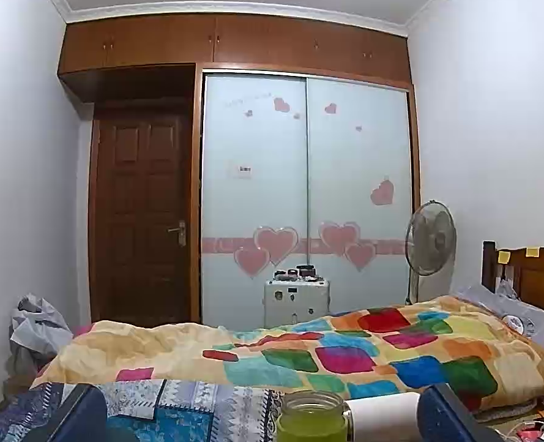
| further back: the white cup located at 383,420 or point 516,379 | Point 516,379 |
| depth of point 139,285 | 9.3 feet |
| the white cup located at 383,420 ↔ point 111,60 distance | 8.5 feet |
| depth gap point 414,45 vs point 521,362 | 5.2 feet |
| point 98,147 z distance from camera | 9.3 feet |
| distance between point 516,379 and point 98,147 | 10.2 feet |
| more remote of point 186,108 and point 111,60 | Point 186,108 |
